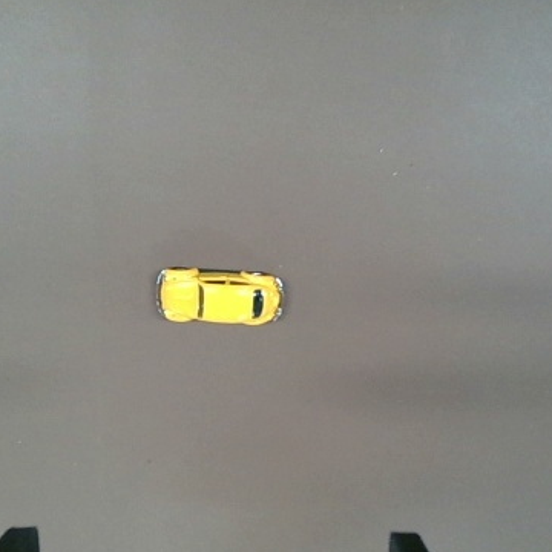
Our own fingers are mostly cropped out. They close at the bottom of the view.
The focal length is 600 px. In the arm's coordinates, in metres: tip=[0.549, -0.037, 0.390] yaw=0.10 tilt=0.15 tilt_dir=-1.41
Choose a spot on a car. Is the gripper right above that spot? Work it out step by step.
Car: at (221, 298)
Going straight down, the gripper lands at: (236, 288)
Offset right in the image ≈ -0.013 m
Offset up in the image ≈ -0.009 m
Image right, in the arm's axes = (cos(yaw), sin(yaw)) = (cos(0.10), sin(0.10)) = (0.995, 0.100)
Image up, in the arm's axes = (-sin(yaw), cos(yaw)) = (-0.100, 0.995)
Move = offset right × image right + offset up × image up = -0.013 × (0.995, 0.100) + (-0.009) × (-0.100, 0.995) = (-0.012, -0.010) m
Goal = tip + move = (0.549, -0.037) + (-0.012, -0.010) = (0.537, -0.047) m
Distance to move = √((-0.012)² + (-0.010)²) = 0.016 m
Lined up (within 0.02 m)? 0.016 < 0.02, so yes
